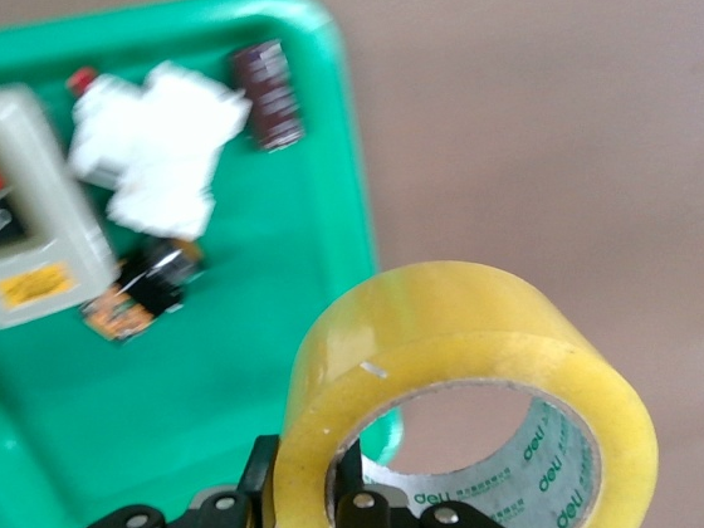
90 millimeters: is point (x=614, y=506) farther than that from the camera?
Yes
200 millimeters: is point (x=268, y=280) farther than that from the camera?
Yes
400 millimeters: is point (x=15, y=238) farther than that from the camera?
No
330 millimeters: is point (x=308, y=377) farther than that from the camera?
No
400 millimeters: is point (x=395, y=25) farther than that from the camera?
No
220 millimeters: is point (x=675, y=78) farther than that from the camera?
Yes
